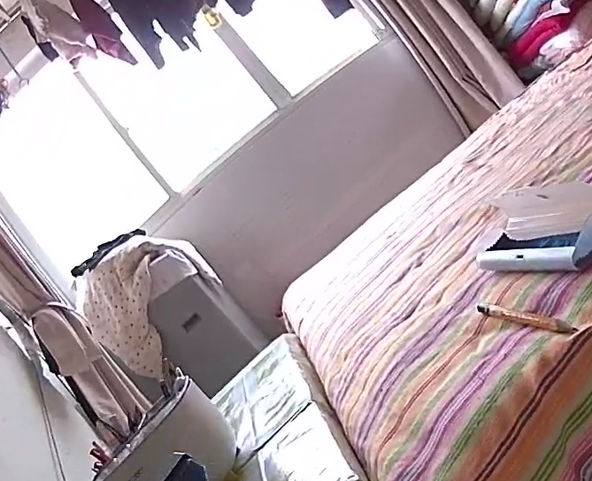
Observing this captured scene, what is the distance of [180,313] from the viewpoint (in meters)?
2.23

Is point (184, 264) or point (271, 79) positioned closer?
point (184, 264)

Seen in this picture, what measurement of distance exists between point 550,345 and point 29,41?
2675mm

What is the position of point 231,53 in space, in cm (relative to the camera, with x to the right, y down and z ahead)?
(-39.0, -102.8, 288.5)

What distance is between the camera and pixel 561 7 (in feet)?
6.82

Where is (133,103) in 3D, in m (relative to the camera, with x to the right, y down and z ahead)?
(-0.907, -0.752, 2.824)

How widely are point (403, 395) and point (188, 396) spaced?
29.3 cm

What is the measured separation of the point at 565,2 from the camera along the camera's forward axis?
2.06 metres

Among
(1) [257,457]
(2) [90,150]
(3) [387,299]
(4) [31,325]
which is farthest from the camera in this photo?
(2) [90,150]

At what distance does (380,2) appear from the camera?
8.913 feet

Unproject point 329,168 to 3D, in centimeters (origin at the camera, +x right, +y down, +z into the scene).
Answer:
(17.1, -38.2, 288.2)

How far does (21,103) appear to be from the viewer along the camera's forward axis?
2.73m

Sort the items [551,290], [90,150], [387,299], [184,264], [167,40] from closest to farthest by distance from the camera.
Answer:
1. [551,290]
2. [387,299]
3. [184,264]
4. [167,40]
5. [90,150]

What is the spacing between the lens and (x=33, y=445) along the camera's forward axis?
4.366 feet

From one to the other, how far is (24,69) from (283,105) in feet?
4.57

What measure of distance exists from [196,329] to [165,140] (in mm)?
1124

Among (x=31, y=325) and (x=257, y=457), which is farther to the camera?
(x=31, y=325)

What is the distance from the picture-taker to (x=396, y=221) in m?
1.21

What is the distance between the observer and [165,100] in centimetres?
285.3

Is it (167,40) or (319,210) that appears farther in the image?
(319,210)

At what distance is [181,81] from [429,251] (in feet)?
7.88

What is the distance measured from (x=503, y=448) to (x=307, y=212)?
2.57 m

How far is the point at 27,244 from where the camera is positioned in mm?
2602
